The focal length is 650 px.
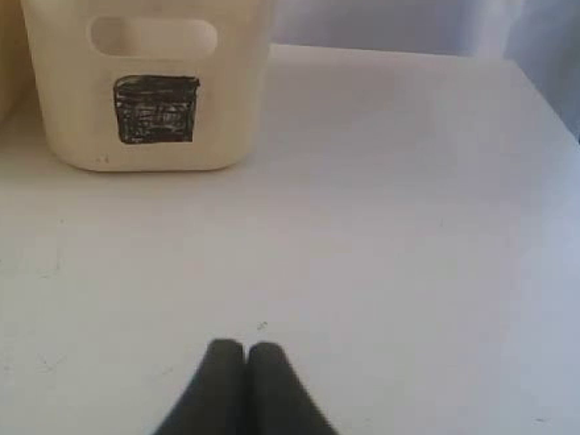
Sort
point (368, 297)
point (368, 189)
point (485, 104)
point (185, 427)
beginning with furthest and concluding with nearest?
point (485, 104), point (368, 189), point (368, 297), point (185, 427)

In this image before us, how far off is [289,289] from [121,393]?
4.71 inches

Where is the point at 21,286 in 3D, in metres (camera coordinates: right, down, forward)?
(-0.156, 0.040, 0.370)

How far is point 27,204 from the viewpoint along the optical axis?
432 millimetres

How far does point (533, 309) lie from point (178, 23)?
0.29 m

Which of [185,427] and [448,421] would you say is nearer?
[185,427]

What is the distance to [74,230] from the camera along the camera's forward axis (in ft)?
1.36

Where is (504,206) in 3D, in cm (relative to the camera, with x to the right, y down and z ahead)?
(15.7, -0.8, 49.2)

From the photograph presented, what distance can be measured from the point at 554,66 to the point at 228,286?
0.57 m

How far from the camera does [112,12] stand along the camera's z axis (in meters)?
0.39

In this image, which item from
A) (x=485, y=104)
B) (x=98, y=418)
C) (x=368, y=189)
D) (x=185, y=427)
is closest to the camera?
(x=185, y=427)

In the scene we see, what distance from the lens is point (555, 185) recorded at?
20.60 inches

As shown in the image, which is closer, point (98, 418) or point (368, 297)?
point (98, 418)

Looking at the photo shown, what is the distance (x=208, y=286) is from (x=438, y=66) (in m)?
0.43

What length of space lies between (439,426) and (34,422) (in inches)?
7.58

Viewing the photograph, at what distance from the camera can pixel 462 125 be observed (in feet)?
1.94

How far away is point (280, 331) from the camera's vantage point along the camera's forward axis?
0.10 metres

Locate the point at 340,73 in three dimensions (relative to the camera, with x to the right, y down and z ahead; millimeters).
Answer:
(51, -147, 667)

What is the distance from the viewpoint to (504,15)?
0.75m

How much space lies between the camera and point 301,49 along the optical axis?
2.343ft

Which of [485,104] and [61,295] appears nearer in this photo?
[61,295]

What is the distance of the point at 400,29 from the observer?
0.76 m
